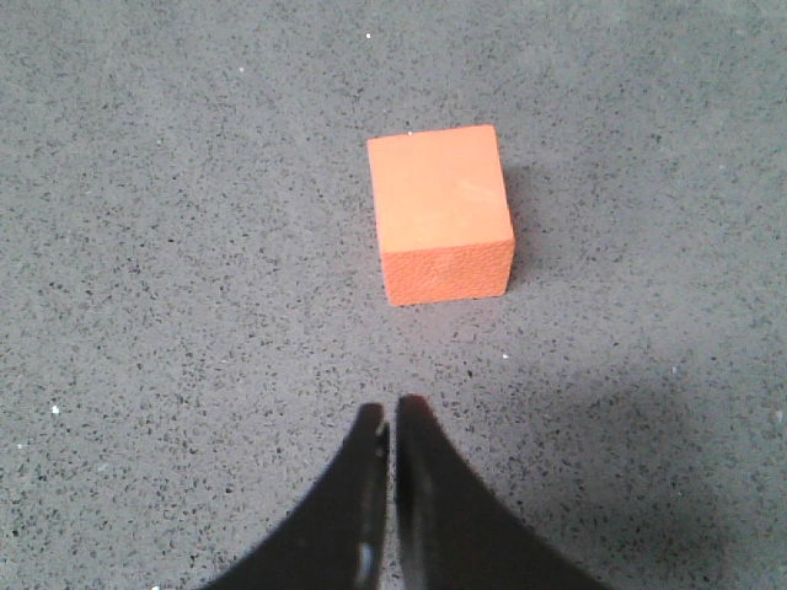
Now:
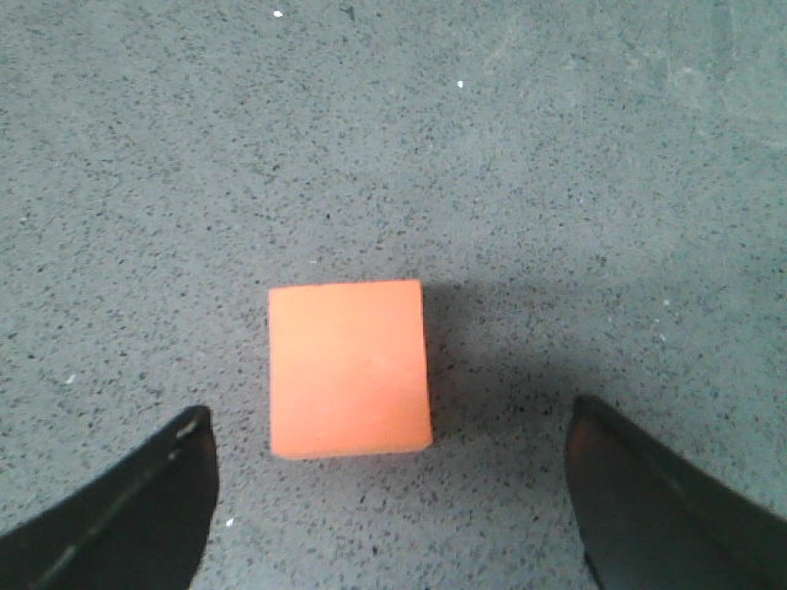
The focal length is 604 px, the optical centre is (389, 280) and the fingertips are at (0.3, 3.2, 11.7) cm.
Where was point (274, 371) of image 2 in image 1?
[377, 198]
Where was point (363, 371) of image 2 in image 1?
[450, 192]
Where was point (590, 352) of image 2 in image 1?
[654, 210]
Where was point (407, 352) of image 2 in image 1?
[487, 176]
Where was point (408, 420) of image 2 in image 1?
[492, 225]
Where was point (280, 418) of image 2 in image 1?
[385, 228]
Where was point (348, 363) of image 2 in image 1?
[437, 187]
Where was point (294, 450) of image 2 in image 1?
[399, 250]
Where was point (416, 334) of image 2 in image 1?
[493, 163]
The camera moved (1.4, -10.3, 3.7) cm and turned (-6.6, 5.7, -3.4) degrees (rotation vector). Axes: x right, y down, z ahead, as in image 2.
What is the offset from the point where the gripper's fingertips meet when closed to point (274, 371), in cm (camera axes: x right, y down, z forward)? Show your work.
Match in image 1: (377, 198)
Lens distortion: small
With the camera's turn undone = (377, 198) rotated by (6.6, -5.7, 3.4) degrees = (323, 122)
Shift in y = 122 - 371 = -249 px
Pixels from centre = 122 - 280 = -158 px
Depth = (focal length * move down - pixels from centre * move ahead) / shift = (604 * (-10.3) - (-158) * 3.7) / (-249) = (-6221.2 - (-584.6)) / (-249) = -5636.6 / (-249) = 22.6 cm
Right of the camera = (x - centre x) * depth / focal length = (274 - 389) * 22.6 / 604 = -4.3 cm
Down from the camera = (y - centre y) * depth / focal length = (371 - 280) * 22.6 / 604 = 3.4 cm
From the fingertips = (right, down, depth) - fingertips = (-4.3, 3.4, 22.6) - (0.3, 3.2, 11.7) = (-4.6, 0.2, 10.9) cm
Between the fingers? no
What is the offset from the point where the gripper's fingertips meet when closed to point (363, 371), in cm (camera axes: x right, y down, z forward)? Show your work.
Match in image 1: (450, 192)
Lens distortion: small
With the camera's turn undone = (450, 192) rotated by (6.6, -5.7, 3.4) degrees = (398, 122)
Shift in y = 122 - 371 = -249 px
Pixels from centre = 122 - 280 = -158 px
Depth = (focal length * move down - pixels from centre * move ahead) / shift = (604 * (-10.3) - (-158) * 3.7) / (-249) = (-6221.2 - (-584.6)) / (-249) = -5636.6 / (-249) = 22.6 cm
Right of the camera = (x - centre x) * depth / focal length = (363 - 389) * 22.6 / 604 = -1.0 cm
Down from the camera = (y - centre y) * depth / focal length = (371 - 280) * 22.6 / 604 = 3.4 cm
From the fingertips = (right, down, depth) - fingertips = (-1.0, 3.4, 22.6) - (0.3, 3.2, 11.7) = (-1.3, 0.2, 10.9) cm
Between the fingers? no
